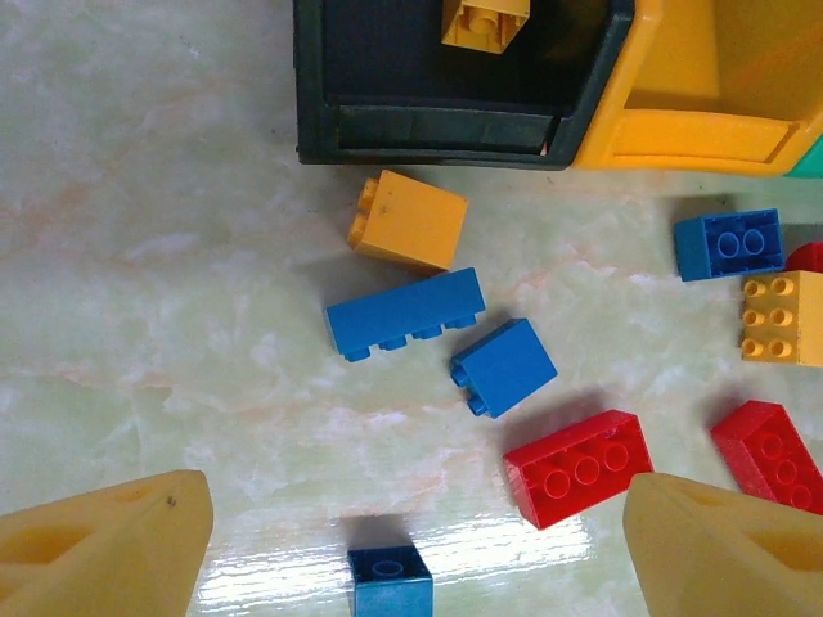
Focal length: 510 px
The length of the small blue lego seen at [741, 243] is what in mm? 52 millimeters
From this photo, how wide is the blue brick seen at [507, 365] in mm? 40 millimeters
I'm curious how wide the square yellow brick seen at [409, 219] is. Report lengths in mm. 33 millimeters
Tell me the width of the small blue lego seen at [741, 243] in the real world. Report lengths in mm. 31 millimeters
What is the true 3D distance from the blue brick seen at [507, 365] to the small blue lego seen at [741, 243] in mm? 141 millimeters
